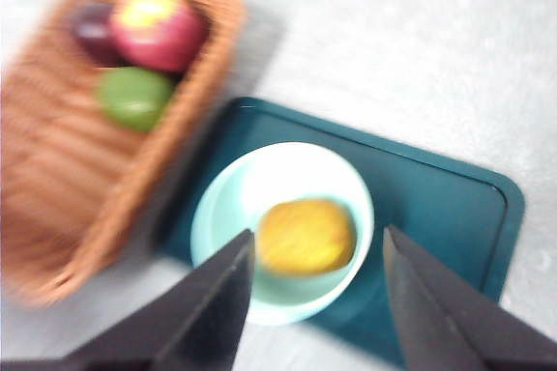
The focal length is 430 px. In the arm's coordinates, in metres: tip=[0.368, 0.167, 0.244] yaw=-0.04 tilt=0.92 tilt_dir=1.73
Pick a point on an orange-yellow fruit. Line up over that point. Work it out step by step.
Orange-yellow fruit: pixel (305, 237)
Spot straight below the gripper: (389, 331)
Error right in the image ≈ -0.049 m
Error up in the image ≈ 0.054 m
Image right, in the arm's axes = (cos(yaw), sin(yaw)) = (cos(-0.04), sin(-0.04)) = (0.999, -0.040)
Image up, in the arm's axes = (-sin(yaw), cos(yaw)) = (0.040, 0.999)
Move = error right * image right + error up * image up = -0.049 * (0.999, -0.040) + 0.054 * (0.040, 0.999) = (-0.047, 0.056) m
Target = tip + move = (0.368, 0.167) + (-0.047, 0.056) = (0.321, 0.223) m
Length of the move = sqrt((-0.047)^2 + 0.056^2) = 0.073 m
Lined up to begin with (within 0.02 m)? 0.073 >= 0.02, so no
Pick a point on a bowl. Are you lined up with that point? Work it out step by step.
Bowl: pixel (233, 216)
Spot straight below the gripper: (389, 331)
Error right in the image ≈ -0.107 m
Error up in the image ≈ 0.076 m
Image right, in the arm's axes = (cos(yaw), sin(yaw)) = (cos(-0.04), sin(-0.04)) = (0.999, -0.040)
Image up, in the arm's axes = (-sin(yaw), cos(yaw)) = (0.040, 0.999)
Move = error right * image right + error up * image up = -0.107 * (0.999, -0.040) + 0.076 * (0.040, 0.999) = (-0.104, 0.080) m
Target = tip + move = (0.368, 0.167) + (-0.104, 0.080) = (0.264, 0.247) m
Length of the move = sqrt((-0.104)^2 + 0.080^2) = 0.131 m
Lined up (within 0.02 m)? 0.131 >= 0.02, so no
